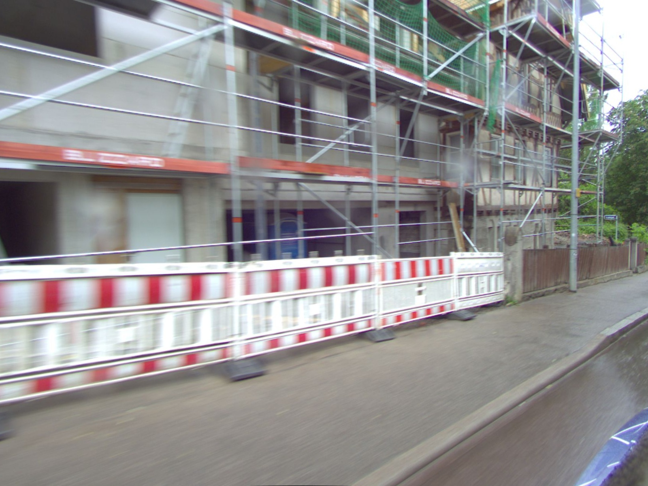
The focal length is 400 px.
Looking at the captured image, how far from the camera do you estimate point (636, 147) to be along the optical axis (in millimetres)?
30234

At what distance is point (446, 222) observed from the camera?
1331cm

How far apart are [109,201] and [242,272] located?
9601 mm

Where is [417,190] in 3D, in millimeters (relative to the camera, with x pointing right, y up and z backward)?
(2842, 1557, -12444)

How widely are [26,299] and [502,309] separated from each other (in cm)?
740

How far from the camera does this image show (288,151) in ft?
29.3

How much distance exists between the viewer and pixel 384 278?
5.63 m

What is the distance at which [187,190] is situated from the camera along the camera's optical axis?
23.0ft

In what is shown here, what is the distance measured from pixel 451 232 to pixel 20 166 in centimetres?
1166

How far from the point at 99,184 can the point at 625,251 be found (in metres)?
16.8

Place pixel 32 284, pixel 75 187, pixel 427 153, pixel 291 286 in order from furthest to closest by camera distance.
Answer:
pixel 427 153 > pixel 75 187 > pixel 291 286 > pixel 32 284

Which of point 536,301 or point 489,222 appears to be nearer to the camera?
point 536,301

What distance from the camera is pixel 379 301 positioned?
9254 millimetres

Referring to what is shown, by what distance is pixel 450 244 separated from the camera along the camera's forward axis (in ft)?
43.6

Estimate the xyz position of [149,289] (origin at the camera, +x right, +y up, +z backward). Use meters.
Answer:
(-1.54, -0.40, -3.48)

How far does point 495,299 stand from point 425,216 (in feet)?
18.2

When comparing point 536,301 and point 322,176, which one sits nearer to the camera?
point 322,176

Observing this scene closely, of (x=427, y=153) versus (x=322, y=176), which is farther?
(x=427, y=153)

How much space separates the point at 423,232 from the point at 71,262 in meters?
10.4

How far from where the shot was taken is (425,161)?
1270 centimetres

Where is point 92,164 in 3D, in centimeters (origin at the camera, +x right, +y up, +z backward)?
(-263, 86, -442)

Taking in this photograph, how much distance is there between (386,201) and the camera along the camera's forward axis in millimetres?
11796

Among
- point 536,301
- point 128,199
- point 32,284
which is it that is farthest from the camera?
point 536,301
